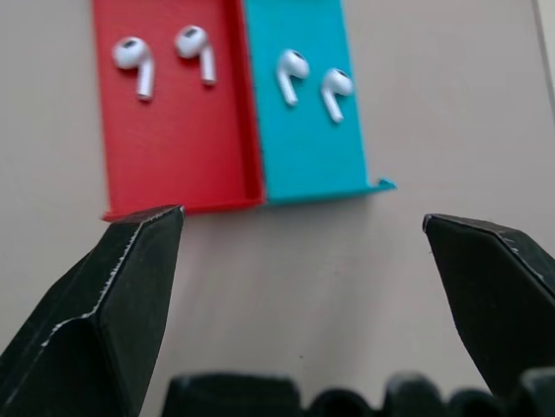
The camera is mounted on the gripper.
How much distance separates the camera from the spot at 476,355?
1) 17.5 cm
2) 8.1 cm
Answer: 2
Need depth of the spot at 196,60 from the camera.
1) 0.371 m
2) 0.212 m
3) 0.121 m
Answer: 2
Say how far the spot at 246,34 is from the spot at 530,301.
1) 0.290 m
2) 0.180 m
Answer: 2
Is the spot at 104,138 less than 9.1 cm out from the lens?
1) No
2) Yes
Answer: 1
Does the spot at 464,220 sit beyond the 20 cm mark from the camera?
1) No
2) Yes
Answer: 1
